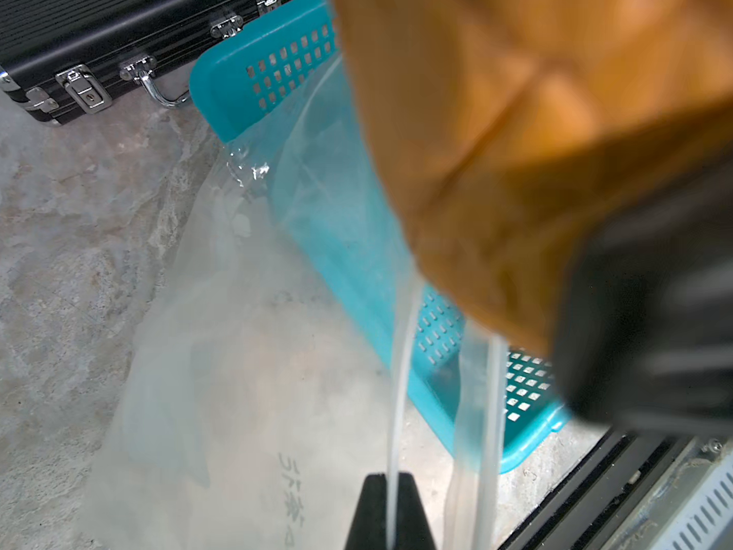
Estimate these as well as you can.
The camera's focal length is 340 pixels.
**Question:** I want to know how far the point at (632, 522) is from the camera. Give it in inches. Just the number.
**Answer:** 12

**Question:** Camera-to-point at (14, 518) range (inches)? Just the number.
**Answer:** 11

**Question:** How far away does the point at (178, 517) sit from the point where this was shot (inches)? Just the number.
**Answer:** 11

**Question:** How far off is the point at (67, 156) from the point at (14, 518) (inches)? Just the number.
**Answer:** 12

